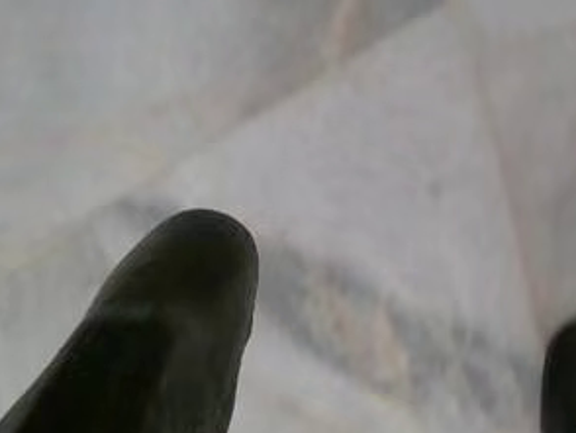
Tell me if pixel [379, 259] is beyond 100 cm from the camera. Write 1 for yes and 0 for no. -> 0
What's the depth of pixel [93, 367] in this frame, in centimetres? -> 7.0 cm
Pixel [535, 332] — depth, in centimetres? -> 61.6 cm
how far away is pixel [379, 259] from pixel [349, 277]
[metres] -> 0.028 m
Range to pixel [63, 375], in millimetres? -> 70 mm
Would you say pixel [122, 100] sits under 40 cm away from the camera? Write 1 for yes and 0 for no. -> 0
